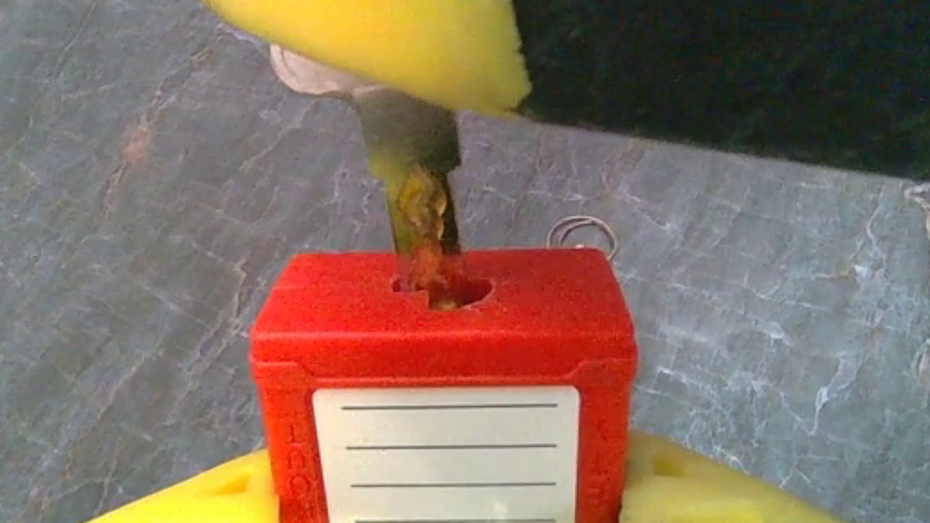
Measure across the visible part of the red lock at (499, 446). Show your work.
Actual span ~ 3.6 cm
Edges: (269, 446), (626, 446)
Span in the image = 626 - 269 = 357 px
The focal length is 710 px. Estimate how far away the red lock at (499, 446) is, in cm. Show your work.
Depth = focal length * actual span / span in the image = 710 * 3.6 / 357 = 7.2 cm
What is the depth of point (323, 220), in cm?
24.9
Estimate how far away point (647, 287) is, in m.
0.23
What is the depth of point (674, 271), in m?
0.23
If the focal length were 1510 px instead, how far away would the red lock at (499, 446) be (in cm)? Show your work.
Depth = focal length * actual span / span in the image = 1510 * 3.6 / 357 = 15.2 cm
